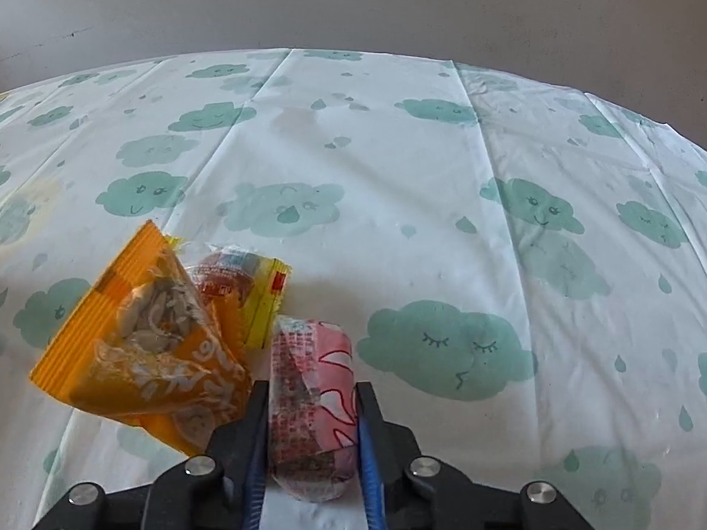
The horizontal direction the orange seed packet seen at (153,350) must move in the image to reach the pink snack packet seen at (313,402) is right.
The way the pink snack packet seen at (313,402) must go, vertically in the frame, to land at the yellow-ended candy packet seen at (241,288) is up.
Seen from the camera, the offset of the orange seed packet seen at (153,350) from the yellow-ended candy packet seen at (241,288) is 2.1 cm to the left, 1.9 cm down and 3.5 cm back.
